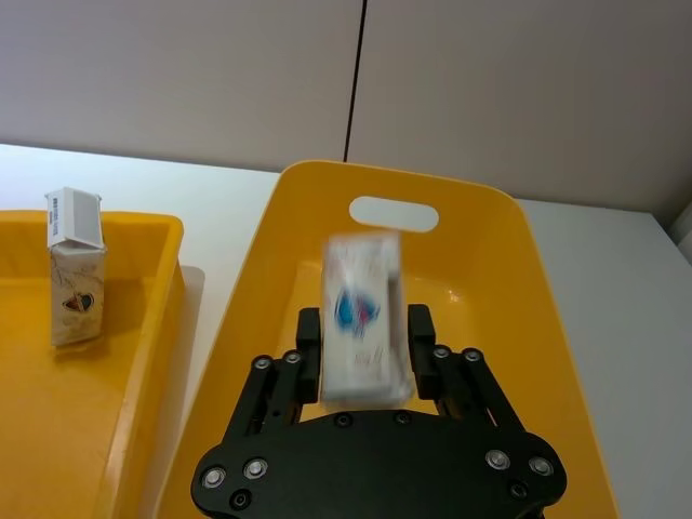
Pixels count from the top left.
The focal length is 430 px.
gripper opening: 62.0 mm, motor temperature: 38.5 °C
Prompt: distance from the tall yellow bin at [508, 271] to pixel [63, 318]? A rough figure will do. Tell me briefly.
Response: Straight line: 35 centimeters.

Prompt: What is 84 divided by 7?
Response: It is 12.

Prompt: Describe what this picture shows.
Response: A gripper holds a blurry, pale box-shaped item over a bin, with another bin and a small carton to the left on a white surface.

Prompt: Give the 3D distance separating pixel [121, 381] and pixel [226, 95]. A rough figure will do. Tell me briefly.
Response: My estimate is 32 centimeters.

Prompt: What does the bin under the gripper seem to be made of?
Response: It seems to be made of plastic.

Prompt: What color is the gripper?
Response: The gripper is black.

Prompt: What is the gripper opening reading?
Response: 62.0 mm

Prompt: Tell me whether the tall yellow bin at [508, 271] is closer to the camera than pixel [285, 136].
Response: yes

